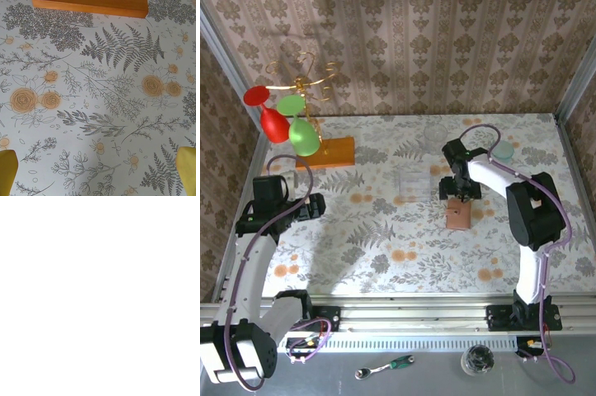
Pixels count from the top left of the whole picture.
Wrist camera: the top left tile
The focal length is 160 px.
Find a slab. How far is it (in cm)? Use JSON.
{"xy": [90, 6], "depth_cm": 28.4}
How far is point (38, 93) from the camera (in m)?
0.250
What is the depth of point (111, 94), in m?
0.267
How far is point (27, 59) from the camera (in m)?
0.260
